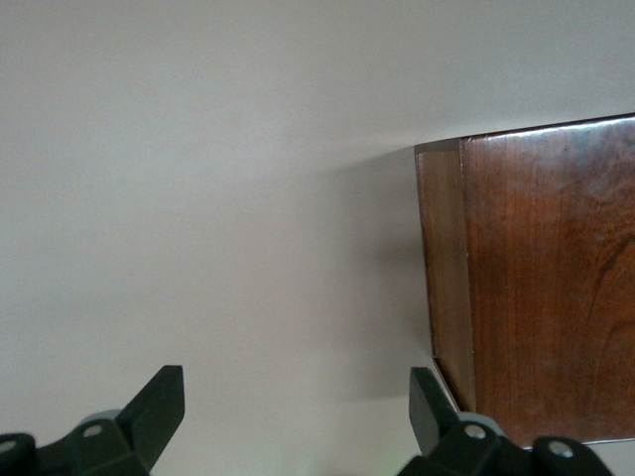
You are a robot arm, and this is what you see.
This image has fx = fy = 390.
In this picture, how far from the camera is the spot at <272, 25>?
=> 21.2 in
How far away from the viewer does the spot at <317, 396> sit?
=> 25.8 in
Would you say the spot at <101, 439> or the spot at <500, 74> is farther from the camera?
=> the spot at <500, 74>
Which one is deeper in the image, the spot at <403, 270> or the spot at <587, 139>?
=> the spot at <403, 270>
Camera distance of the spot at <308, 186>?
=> 23.0 in
